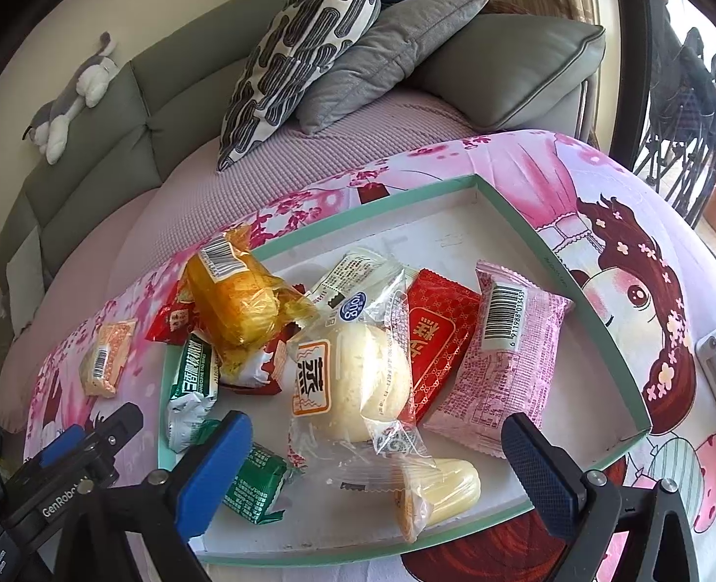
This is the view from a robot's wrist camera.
* **distance camera to the spot at (171,189) (metres):** 0.552
* **dist the spot at (365,462) to the small yellow cake at pixel (446,489) (metres):** 0.037
* **Euclidean distance the green packet at pixel (256,484) to the pink packet at pixel (510,352) (metres):** 0.145
* **the spot at (145,394) distance from lens (metres):** 0.227
* **distance to the green-and-white packet at pixel (193,386) minus distance to the spot at (365,462) (metres):** 0.055
* **depth at the green packet at pixel (256,484) (metres):** 0.127
* **more distant of the small yellow cake at pixel (446,489) / the red packet at pixel (437,337):** red packet
* **deeper object, the pink packet at pixel (510,352) vs the orange-wrapped cake at pixel (237,298):** orange-wrapped cake
